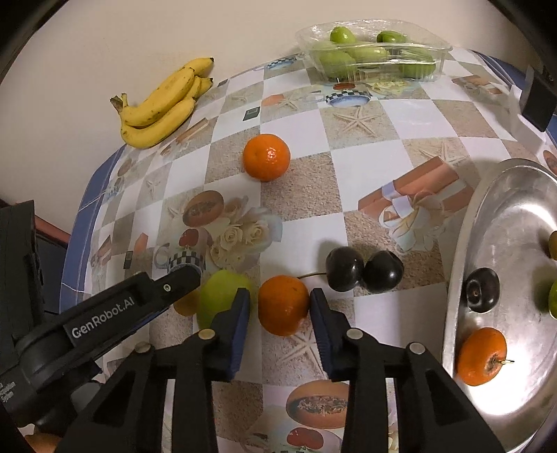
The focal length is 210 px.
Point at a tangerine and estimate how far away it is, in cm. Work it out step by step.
Pixel: (265, 156)
Edge pixels: (242, 157), (290, 157)
Size in pixels = 290 - 242 = 48 px
True size ≈ 3.9 cm
Depth = focal length · true size / size in pixels = 210 · 3.9 / 48 = 17.1 cm
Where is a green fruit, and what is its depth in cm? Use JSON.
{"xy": [217, 294], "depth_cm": 13.0}
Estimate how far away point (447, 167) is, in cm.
12.9
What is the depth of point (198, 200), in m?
0.21
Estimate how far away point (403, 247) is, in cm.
12.8
